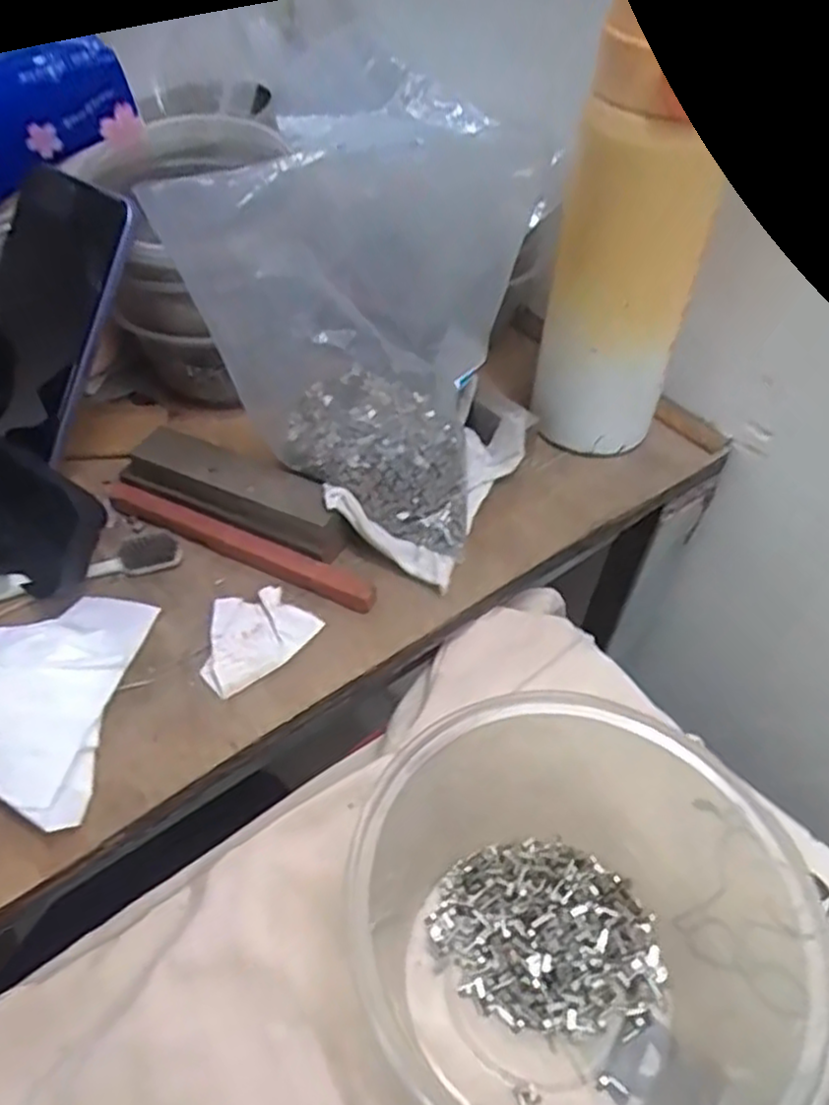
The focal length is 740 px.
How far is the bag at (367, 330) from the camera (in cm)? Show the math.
Endpoints: (387, 53), (292, 469)
True size ≈ 20.0 cm
Apparent size = √((387 − 292)² + (469 − 53)²) = 427 px
Distance = focal length × true size / apparent size = 740 × 20.0 / 427 = 34.7 cm
